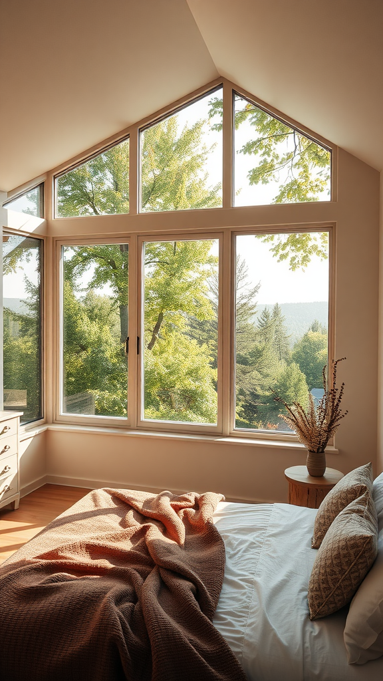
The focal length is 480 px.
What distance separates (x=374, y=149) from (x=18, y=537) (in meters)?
3.66

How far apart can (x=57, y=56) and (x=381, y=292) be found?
8.89 ft

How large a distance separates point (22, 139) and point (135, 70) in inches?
38.5

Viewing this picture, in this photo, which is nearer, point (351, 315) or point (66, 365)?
point (351, 315)

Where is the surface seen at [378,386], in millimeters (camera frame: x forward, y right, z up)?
(3600, 1404, -342)

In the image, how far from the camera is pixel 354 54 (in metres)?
2.39

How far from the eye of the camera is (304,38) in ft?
8.41

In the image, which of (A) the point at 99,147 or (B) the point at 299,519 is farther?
(A) the point at 99,147

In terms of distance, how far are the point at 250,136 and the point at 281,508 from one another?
3.00 metres

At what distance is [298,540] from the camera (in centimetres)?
217

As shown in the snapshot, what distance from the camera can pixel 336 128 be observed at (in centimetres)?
339

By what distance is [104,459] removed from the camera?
4.38 metres

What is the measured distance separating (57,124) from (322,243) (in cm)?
228

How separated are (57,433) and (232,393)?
5.60 ft

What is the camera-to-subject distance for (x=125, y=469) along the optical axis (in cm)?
432

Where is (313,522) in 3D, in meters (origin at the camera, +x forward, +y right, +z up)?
(2.35, 0.60, -0.89)

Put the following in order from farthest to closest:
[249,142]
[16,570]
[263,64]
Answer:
[249,142]
[263,64]
[16,570]

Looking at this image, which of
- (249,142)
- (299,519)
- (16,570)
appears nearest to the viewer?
(16,570)

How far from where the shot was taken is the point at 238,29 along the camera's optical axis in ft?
9.87

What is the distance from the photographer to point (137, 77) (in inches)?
141

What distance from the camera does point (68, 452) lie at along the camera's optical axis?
14.7 ft

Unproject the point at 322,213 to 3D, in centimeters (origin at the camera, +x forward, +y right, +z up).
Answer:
(377, 103, 100)

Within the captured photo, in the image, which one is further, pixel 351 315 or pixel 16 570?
pixel 351 315
